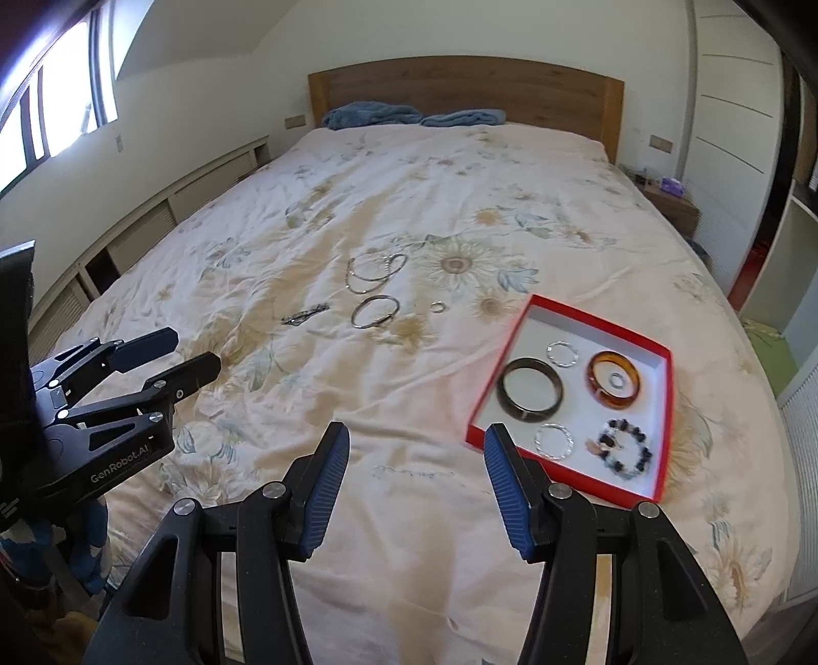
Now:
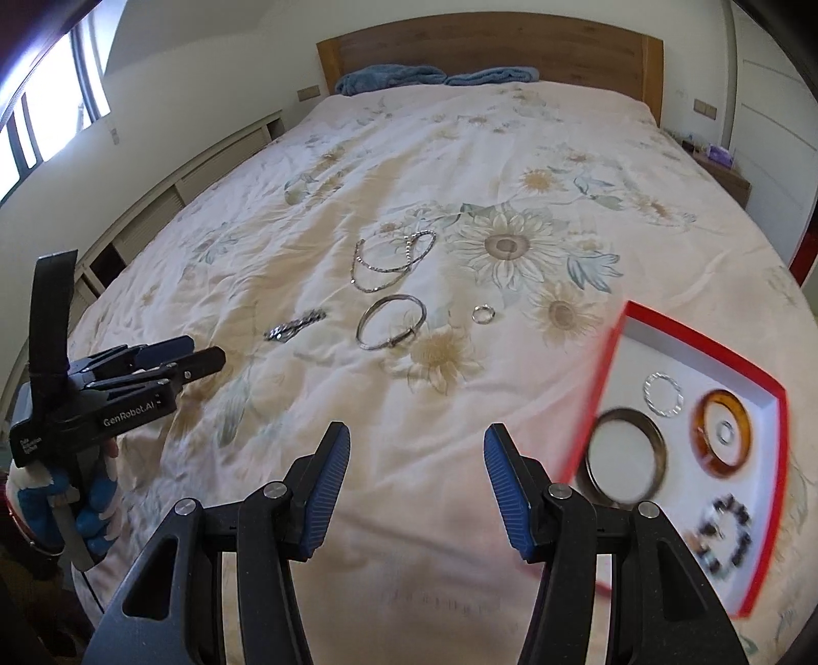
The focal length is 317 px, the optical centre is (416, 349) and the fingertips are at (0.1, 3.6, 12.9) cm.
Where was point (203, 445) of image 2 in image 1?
[236, 392]
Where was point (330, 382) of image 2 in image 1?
[334, 347]
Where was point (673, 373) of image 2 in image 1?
[570, 342]
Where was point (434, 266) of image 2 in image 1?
[405, 277]
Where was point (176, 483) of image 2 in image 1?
[209, 422]
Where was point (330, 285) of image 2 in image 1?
[331, 288]
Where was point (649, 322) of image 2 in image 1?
[550, 308]
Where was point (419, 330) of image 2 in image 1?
[395, 315]
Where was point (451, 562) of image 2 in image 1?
[418, 446]
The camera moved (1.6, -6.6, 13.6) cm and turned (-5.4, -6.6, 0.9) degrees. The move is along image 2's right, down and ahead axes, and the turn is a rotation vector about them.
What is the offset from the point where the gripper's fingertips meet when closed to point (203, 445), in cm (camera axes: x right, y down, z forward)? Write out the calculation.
Match in image 1: (236, 392)
Lens distortion: too large to triangulate
Depth ≈ 23.8 cm
Right of the camera ≈ -20.0 cm
Down from the camera ≈ 9.0 cm
Offset = (right, down, depth) - fingertips = (-20.0, 9.0, 23.8) - (0.1, 3.6, 12.9) = (-20.1, 5.4, 10.9) cm
Is that point where the fingertips would close? no
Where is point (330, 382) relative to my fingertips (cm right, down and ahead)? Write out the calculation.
Match in image 1: (334, 347)
Lens distortion: small
With the camera's turn undone = (334, 347) rotated by (5.4, 6.6, -0.9) degrees = (371, 318)
Disparity in y = 318 - 382 = -64 px
Pixels from centre = 318 - 349 = -31 px
Depth = (focal length × move down - pixels from centre × move ahead) / disparity = (317 × (-6.6) - (-31) × 13.6) / (-64) = (-2092.2 - (-421.6)) / (-64) = -1670.6 / (-64) = 26.1 cm
Right of the camera ≈ -7.3 cm
Down from the camera ≈ 2.8 cm
Offset = (right, down, depth) - fingertips = (-7.3, 2.8, 26.1) - (0.1, 3.6, 12.9) = (-7.4, -0.8, 13.2) cm
Is that point where the fingertips would close? no
